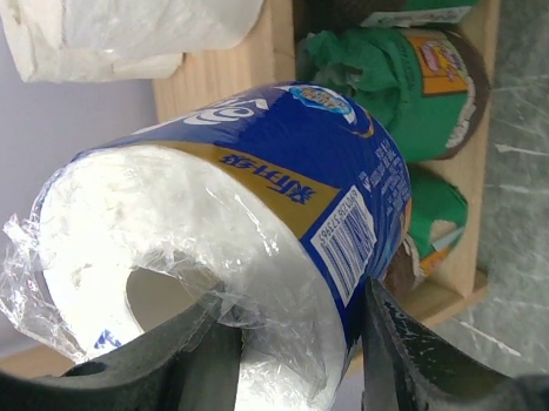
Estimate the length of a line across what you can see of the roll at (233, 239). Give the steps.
Actual size: about 8.4 cm
Endpoints: (74, 159), (359, 303)
Size in pixels = sqrt((359 - 74)^2 + (303 - 159)^2) = 319 px
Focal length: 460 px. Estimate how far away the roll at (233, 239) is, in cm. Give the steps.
Depth = focal length * actual size / size in pixels = 460 * 8.4 / 319 = 12.1 cm
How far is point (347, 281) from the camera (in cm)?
12.4
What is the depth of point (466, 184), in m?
0.436
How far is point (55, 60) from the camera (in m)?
0.295
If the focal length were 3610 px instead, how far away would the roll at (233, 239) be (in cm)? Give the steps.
Depth = focal length * actual size / size in pixels = 3610 * 8.4 / 319 = 95.1 cm
